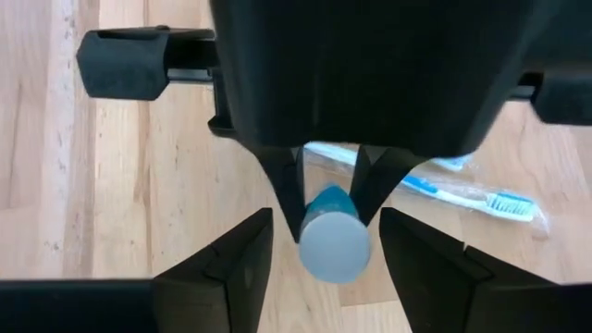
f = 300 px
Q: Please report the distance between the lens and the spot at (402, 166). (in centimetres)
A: 11.3 centimetres
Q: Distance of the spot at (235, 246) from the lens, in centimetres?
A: 7.3 centimetres
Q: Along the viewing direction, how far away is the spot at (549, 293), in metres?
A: 0.041 metres
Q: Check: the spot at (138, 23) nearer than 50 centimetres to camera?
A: Yes
